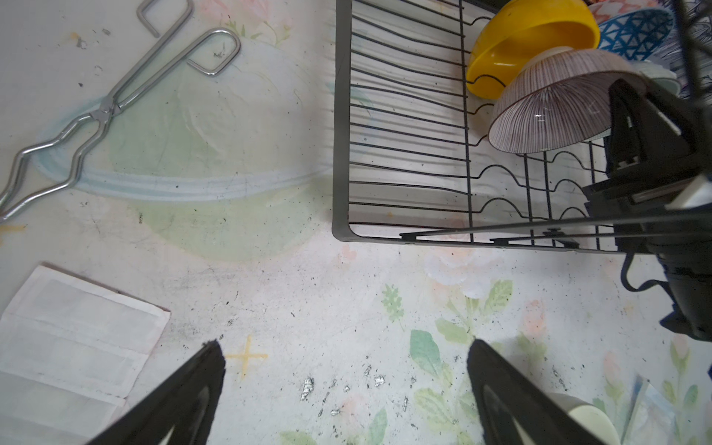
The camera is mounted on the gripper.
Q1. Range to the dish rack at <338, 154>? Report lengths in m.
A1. 0.244 meters

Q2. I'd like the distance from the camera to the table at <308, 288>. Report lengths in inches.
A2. 9.0 inches

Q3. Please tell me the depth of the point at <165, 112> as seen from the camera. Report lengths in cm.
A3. 20.8 centimeters

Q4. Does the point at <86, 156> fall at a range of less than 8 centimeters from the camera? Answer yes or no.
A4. no

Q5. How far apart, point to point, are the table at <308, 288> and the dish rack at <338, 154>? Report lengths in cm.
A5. 12.2 centimeters

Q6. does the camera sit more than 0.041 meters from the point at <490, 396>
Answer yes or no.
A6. yes

